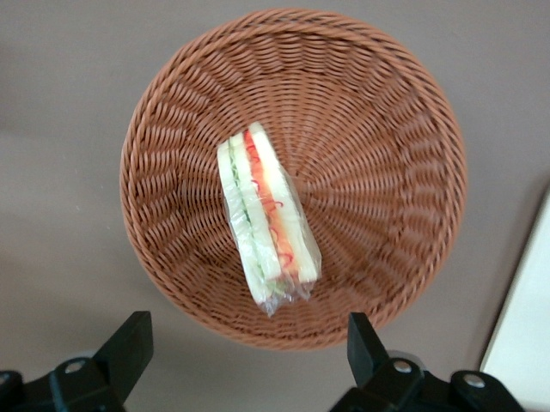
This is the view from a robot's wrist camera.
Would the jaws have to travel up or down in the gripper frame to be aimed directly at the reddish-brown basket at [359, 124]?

up

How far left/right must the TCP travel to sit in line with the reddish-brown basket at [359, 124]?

right by 8.9 cm

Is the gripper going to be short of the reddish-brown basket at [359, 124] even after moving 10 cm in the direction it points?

yes

